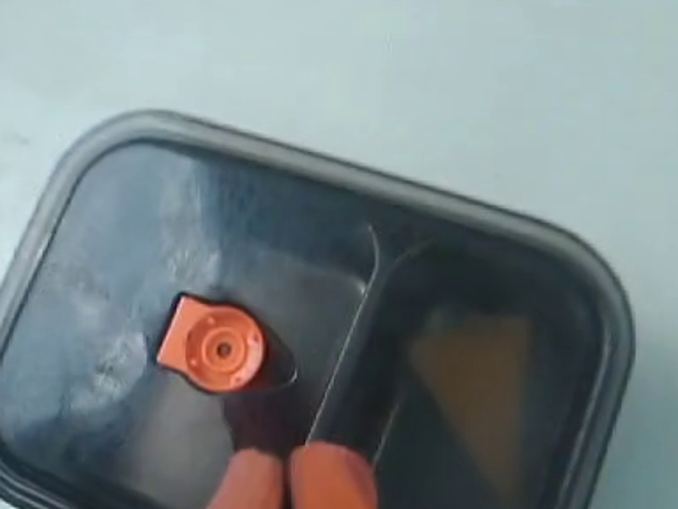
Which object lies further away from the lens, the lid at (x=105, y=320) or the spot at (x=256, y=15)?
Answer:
spot at (x=256, y=15)
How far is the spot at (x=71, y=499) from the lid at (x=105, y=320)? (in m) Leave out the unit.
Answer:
0.08
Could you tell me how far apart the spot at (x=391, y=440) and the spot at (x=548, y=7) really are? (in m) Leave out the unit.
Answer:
0.21
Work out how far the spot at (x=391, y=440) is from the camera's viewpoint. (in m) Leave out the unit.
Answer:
0.34
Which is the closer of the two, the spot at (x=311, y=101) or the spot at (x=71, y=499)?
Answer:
spot at (x=71, y=499)
